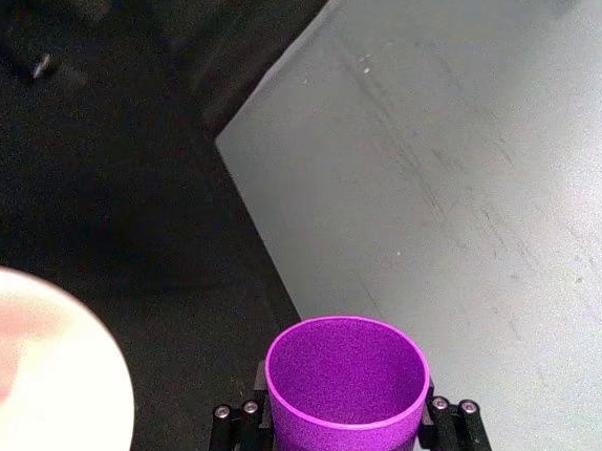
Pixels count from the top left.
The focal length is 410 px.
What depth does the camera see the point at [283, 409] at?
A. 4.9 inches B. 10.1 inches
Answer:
A
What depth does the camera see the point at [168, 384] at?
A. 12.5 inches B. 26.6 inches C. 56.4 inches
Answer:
A
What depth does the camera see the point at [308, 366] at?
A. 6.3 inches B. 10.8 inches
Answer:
A
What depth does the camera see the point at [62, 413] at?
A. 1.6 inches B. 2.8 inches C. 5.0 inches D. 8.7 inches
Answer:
D
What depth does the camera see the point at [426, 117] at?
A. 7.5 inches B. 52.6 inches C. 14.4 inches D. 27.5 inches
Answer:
D
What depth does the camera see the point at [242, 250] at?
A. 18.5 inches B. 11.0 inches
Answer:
A
